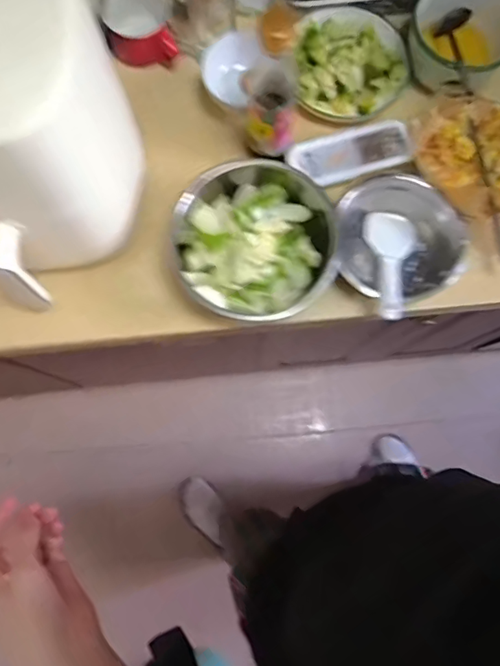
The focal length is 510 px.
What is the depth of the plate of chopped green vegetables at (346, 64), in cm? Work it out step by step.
Edge pixels: (351, 5), (351, 124)
Real size across the line of sight ≈ 17.0 cm
Size in pixels = 124 − 5 = 119 px
Depth = focal length × real size ÷ size in pixels = 510 × 17.0 ÷ 119 = 72.9 cm
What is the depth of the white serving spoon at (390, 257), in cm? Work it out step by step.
Edge pixels: (389, 212), (389, 320)
Real size across the line of sight ≈ 14.1 cm
Size in pixels = 320 − 212 = 108 px
Depth = focal length × real size ÷ size in pixels = 510 × 14.1 ÷ 108 = 66.6 cm
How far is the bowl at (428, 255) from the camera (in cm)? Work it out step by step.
Edge pixels: (338, 239), (469, 240)
Real size across the line of sight ≈ 17.8 cm
Size in pixels = √((469 − 338)² + (240 − 239)²) = 131 px
Depth = focal length × real size ÷ size in pixels = 510 × 17.8 ÷ 131 = 69.3 cm
